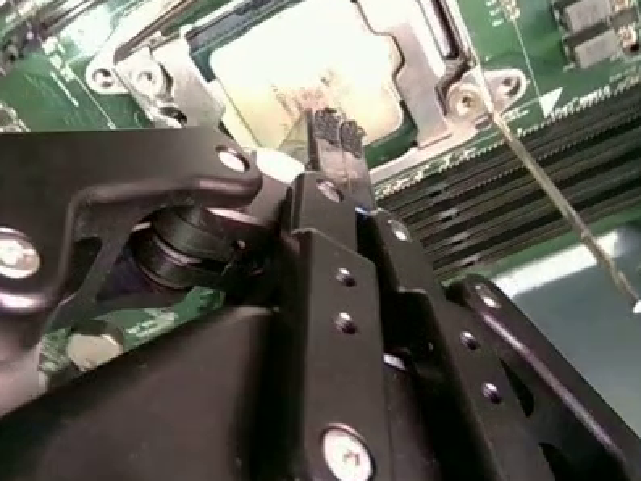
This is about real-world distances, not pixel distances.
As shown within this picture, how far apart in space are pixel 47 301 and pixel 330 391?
34 mm

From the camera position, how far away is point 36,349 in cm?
7.6

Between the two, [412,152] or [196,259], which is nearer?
[196,259]

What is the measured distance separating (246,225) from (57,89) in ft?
0.299

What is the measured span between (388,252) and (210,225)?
0.034 meters

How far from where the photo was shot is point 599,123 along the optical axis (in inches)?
7.35

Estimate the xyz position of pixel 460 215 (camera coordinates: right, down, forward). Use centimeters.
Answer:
(4.3, -0.8, 20.3)

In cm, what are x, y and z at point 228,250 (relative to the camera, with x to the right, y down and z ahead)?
(-1.7, 0.2, 11.6)

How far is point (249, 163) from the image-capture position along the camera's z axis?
0.119m

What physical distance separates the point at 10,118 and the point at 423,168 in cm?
12.0

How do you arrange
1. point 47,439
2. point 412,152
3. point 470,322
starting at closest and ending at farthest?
1. point 47,439
2. point 470,322
3. point 412,152

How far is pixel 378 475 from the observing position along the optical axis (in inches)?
2.66

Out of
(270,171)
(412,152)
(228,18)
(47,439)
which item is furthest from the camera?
(412,152)

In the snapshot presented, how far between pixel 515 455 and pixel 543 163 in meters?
0.129

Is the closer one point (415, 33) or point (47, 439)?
point (47, 439)

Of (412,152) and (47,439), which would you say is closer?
(47,439)

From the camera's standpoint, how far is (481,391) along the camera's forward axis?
9.1 cm

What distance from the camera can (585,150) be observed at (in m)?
0.191

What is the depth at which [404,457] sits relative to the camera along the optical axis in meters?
0.082

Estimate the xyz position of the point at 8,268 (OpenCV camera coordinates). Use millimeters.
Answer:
(-35, 3, 69)

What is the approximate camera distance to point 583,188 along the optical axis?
0.655 feet

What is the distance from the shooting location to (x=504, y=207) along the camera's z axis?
203 mm

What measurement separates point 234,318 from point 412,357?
0.031 m
